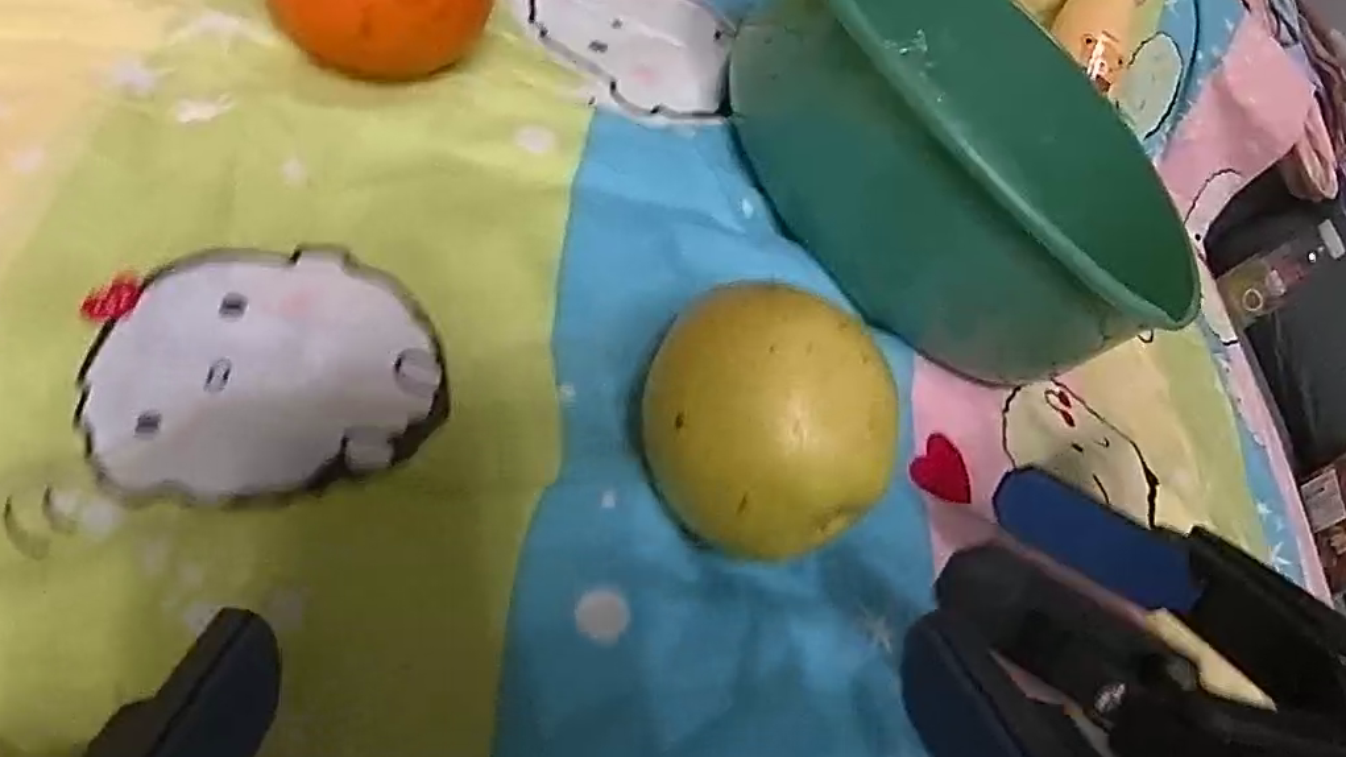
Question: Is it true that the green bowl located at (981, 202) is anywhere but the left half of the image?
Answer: Yes

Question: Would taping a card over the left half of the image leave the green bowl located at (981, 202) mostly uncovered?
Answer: Yes

